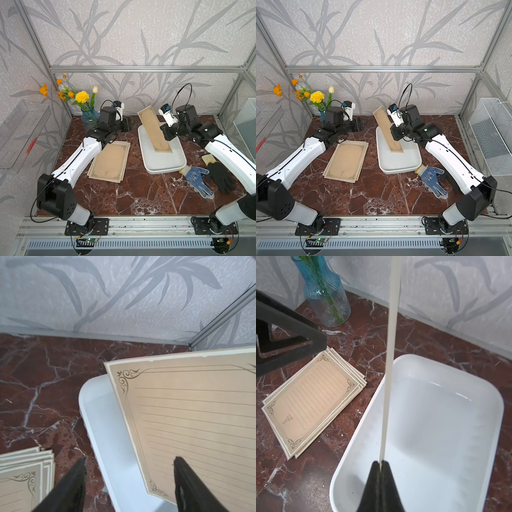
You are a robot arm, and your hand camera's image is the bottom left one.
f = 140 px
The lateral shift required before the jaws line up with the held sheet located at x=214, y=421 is 0.082 metres to the right.
